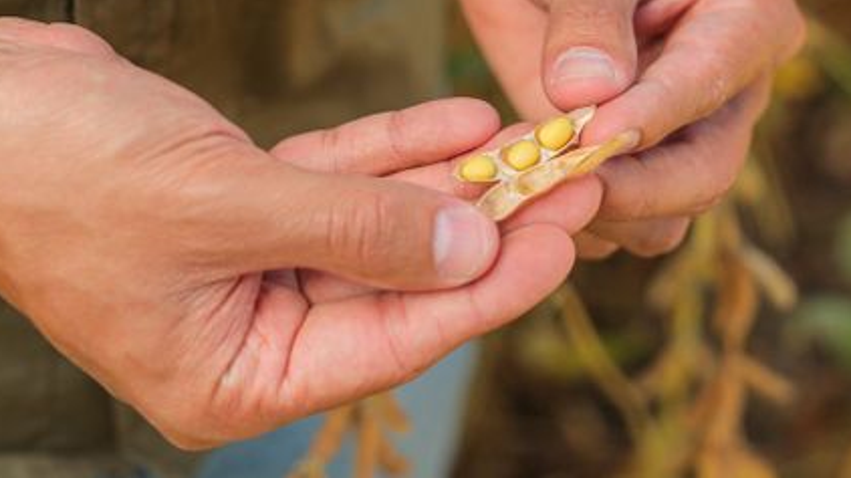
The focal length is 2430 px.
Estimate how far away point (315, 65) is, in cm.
75.3
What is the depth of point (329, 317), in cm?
59.0
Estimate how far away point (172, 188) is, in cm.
55.6
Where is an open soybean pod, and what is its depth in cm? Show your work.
Location: (551, 176)
Endpoints: (478, 208), (638, 134)
Size in the image = √((638 - 478)² + (208 - 134)²) = 176 px
Actual size ≈ 4.4 cm
Depth = focal length · actual size / size in the image = 2430 · 4.4 / 176 = 60.8 cm
